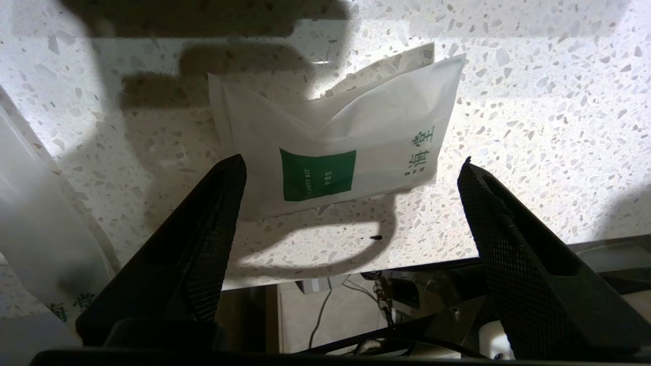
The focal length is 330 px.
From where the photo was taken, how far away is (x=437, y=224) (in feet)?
0.580

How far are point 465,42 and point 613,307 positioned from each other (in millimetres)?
101

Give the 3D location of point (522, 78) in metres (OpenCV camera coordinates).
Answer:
(0.083, -0.045, 0.140)

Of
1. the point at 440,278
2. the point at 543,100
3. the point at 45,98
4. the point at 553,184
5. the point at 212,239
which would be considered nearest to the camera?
the point at 212,239

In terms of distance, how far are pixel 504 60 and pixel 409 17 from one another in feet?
0.150

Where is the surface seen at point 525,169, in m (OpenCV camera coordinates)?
(0.100, -0.008, 0.166)

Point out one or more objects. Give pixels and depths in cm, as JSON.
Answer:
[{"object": "green label", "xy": [319, 176], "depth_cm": 13.1}, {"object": "off-white speckled stone counter", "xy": [533, 101], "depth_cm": 14.6}]

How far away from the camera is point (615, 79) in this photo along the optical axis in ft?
0.483

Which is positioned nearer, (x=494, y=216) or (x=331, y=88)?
(x=494, y=216)

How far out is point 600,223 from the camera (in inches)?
7.72

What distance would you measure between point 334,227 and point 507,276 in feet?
0.289

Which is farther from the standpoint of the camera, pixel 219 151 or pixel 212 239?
pixel 219 151

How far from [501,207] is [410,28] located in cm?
7.2

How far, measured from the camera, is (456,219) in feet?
0.580

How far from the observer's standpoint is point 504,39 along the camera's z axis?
130mm

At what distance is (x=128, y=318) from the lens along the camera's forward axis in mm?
64

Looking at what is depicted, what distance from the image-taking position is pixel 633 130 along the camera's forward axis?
0.163 m

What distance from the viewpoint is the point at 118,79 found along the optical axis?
0.115 m
